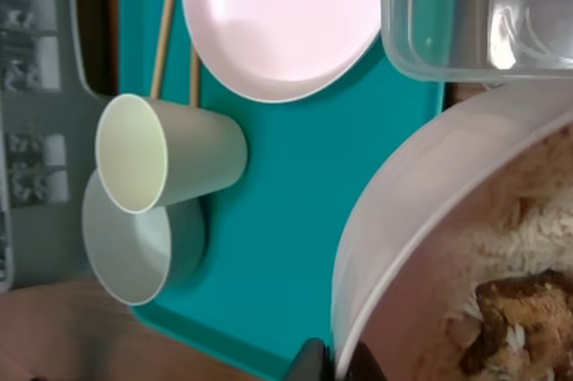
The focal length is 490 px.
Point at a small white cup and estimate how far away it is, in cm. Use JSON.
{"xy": [173, 146], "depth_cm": 29.9}
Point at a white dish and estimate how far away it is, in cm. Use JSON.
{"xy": [146, 245], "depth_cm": 44.6}
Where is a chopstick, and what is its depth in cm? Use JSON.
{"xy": [162, 45], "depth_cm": 41.0}
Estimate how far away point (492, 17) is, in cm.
26.3
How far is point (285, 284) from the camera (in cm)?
36.4
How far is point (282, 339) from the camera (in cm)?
37.1
